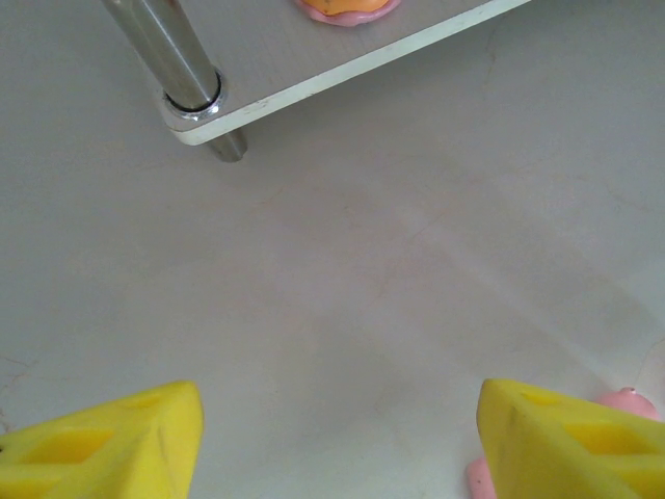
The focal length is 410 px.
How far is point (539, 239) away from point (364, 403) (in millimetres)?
146

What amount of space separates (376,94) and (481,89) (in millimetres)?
70

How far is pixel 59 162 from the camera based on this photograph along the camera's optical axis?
0.26 m

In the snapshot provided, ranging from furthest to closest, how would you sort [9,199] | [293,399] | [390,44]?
[9,199], [293,399], [390,44]

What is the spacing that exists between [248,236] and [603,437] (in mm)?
212

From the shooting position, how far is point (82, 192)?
259mm

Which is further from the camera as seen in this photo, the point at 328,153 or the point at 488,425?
the point at 328,153

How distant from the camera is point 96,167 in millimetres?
262

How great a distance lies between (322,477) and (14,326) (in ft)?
0.67

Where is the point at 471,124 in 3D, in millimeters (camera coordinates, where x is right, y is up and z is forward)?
(90, 81, 265)

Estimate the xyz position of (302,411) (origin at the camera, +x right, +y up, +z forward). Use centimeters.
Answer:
(-1.7, -9.3, 23.5)

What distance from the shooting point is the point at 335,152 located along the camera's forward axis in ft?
0.86

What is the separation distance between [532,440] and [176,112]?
7.69 inches

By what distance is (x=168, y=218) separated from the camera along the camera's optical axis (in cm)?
25.6

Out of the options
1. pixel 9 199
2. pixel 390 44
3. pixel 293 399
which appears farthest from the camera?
pixel 9 199

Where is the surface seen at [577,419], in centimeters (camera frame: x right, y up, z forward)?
(4.3, -3.0, 7.1)

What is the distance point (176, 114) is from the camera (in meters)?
0.20

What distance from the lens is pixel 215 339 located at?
0.24 metres

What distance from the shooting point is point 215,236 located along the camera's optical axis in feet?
0.83

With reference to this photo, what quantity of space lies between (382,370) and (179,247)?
0.14 metres

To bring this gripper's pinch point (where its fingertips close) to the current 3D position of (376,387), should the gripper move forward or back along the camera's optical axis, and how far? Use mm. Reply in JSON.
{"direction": "forward", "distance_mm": 143}

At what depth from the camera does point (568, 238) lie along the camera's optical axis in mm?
251

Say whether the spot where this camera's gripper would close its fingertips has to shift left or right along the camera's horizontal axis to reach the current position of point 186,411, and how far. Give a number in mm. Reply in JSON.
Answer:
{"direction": "left", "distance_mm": 33}

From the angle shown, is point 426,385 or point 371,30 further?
point 426,385

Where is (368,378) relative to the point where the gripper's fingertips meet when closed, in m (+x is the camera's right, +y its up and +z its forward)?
(0.019, -0.041, 0.144)

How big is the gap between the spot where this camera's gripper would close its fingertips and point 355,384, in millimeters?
150

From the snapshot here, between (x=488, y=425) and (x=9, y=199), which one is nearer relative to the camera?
(x=488, y=425)
